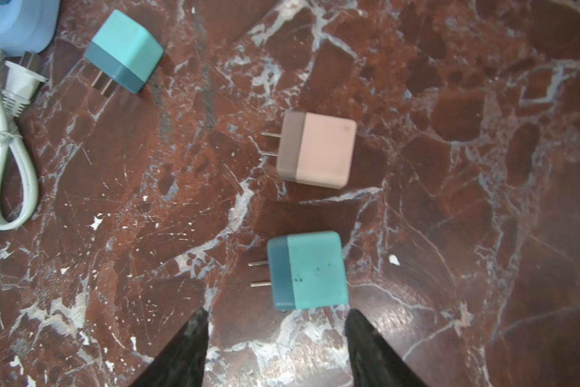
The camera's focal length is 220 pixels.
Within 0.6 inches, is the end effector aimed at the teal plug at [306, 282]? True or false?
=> False.
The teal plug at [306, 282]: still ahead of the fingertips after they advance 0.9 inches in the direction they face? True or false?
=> True.
